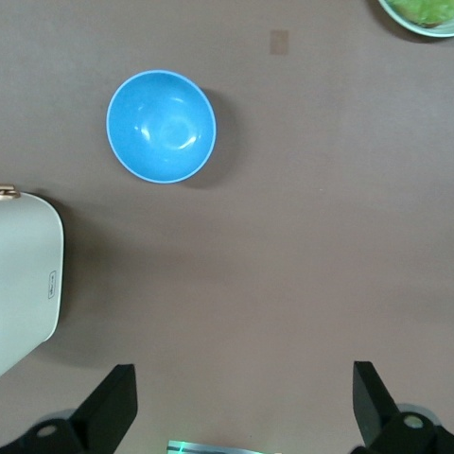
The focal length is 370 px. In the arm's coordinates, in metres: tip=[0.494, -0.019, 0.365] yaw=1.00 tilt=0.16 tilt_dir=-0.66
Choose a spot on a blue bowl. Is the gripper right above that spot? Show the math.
Blue bowl: pixel (160, 115)
Where the gripper would land: (265, 210)
Error right in the image ≈ -0.138 m
Error up in the image ≈ 0.134 m
Image right, in the arm's axes = (cos(yaw), sin(yaw)) = (cos(1.00), sin(1.00)) = (0.540, 0.841)
Image up, in the arm's axes = (-sin(yaw), cos(yaw)) = (-0.841, 0.540)
Move = error right × image right + error up × image up = -0.138 × (0.540, 0.841) + 0.134 × (-0.841, 0.540) = (-0.187, -0.044) m
Target = tip + move = (0.494, -0.019) + (-0.187, -0.044) = (0.307, -0.063) m
Length of the move = √((-0.187)² + (-0.044)²) = 0.192 m
Lined up (within 0.02 m)? 0.192 ≥ 0.02, so no
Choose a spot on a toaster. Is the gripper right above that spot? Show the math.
Toaster: pixel (13, 229)
Where the gripper would land: (265, 210)
Error right in the image ≈ -0.299 m
Error up in the image ≈ 0.003 m
Image right, in the arm's axes = (cos(yaw), sin(yaw)) = (cos(1.00), sin(1.00)) = (0.540, 0.841)
Image up, in the arm's axes = (-sin(yaw), cos(yaw)) = (-0.841, 0.540)
Move = error right × image right + error up × image up = -0.299 × (0.540, 0.841) + 0.003 × (-0.841, 0.540) = (-0.164, -0.250) m
Target = tip + move = (0.494, -0.019) + (-0.164, -0.250) = (0.330, -0.269) m
Length of the move = √((-0.164)² + (-0.250)²) = 0.299 m
Lined up (within 0.02 m)? 0.299 ≥ 0.02, so no
